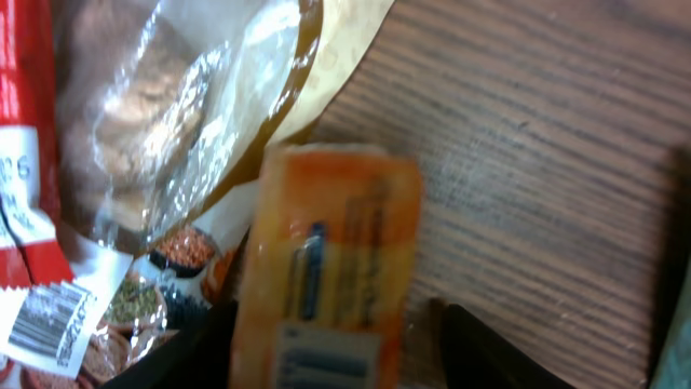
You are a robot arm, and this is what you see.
What's the straight-line gap from fingertip to the packet at x=332, y=242? Roughly is fine.
Answer: Around 39 mm.
